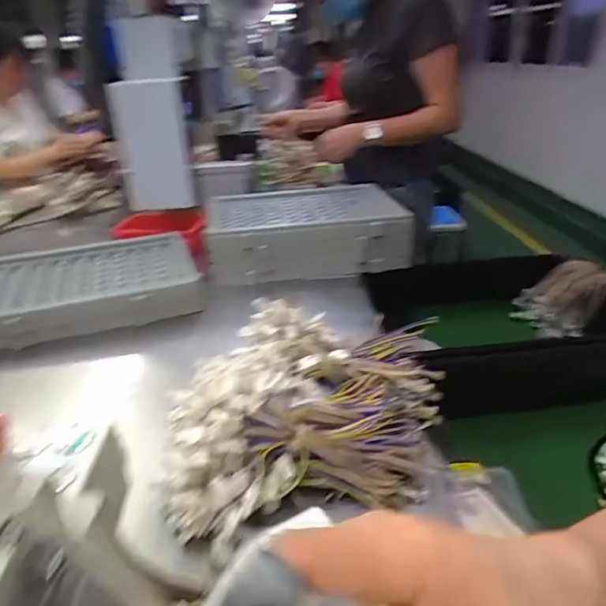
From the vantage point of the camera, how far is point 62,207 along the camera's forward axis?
4.593 ft

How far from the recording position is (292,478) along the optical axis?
47.6 centimetres

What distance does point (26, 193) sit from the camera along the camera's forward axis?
1549 millimetres

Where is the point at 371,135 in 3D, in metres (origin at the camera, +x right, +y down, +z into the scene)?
(0.165, -0.406, 1.195)

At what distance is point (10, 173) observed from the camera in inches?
79.66

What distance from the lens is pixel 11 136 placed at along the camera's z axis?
204.5 centimetres

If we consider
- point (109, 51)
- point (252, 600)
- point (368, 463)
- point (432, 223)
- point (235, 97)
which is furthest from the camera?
point (432, 223)

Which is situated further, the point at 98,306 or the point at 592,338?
the point at 592,338

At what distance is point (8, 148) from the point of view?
6.598 ft

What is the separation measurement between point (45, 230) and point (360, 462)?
1204mm

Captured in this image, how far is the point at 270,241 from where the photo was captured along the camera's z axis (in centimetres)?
94.3

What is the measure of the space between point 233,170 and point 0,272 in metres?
0.575

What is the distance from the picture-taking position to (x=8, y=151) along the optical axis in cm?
200.5

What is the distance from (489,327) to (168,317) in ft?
3.136

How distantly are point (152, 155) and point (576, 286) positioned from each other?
1.126 metres

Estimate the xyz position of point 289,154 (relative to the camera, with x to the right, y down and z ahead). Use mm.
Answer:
(-43, -460, 1528)

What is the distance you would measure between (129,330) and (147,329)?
0.099ft

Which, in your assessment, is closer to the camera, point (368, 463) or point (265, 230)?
point (368, 463)

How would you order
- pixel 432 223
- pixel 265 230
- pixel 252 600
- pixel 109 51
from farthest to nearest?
pixel 432 223 > pixel 109 51 > pixel 265 230 > pixel 252 600

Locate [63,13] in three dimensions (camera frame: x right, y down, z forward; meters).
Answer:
(-0.583, -0.706, 1.203)

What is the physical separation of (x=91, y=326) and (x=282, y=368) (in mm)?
412

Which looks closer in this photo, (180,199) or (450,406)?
(450,406)

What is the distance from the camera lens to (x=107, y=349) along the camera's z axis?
851 millimetres
